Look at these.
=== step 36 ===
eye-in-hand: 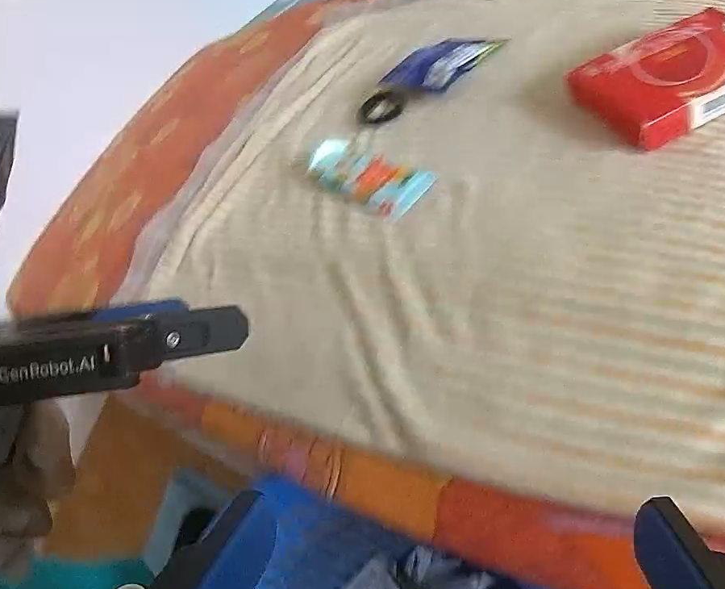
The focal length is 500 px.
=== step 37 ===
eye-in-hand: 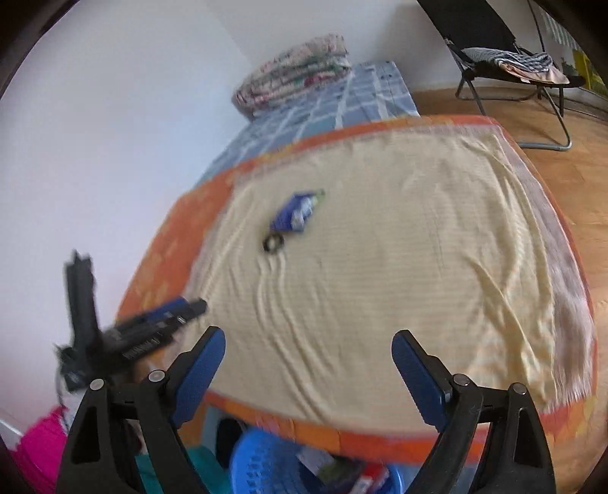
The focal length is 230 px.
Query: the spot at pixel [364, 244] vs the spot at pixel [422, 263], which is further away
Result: The spot at pixel [364, 244].
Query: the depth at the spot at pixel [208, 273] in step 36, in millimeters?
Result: Approx. 353 mm.
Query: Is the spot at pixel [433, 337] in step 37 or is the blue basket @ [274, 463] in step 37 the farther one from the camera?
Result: The blue basket @ [274, 463] in step 37.
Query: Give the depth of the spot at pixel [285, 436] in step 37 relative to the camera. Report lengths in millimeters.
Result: Approx. 206 mm.
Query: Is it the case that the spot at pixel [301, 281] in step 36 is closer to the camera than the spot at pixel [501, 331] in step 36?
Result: No.
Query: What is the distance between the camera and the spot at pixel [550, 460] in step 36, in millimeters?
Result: Approx. 179 mm.
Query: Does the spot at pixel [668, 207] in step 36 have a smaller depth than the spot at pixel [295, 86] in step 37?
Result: Yes.
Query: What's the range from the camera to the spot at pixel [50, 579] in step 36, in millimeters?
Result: Approx. 352 mm.
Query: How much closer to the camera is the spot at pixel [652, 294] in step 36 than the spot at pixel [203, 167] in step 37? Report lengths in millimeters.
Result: 854 mm.
